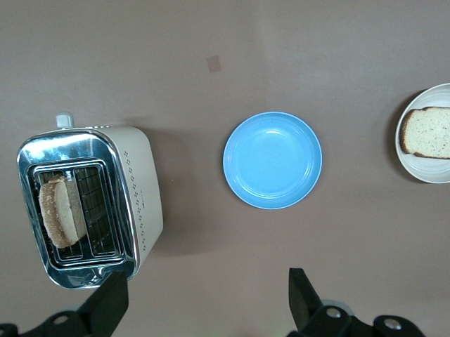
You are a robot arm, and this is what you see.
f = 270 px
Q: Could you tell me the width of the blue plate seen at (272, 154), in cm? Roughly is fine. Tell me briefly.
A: It measures about 20 centimeters.
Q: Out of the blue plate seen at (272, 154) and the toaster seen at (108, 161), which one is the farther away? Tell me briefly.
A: Farther: the blue plate
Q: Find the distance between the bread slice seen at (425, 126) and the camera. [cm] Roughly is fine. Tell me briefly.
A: I'd estimate 54 centimeters.
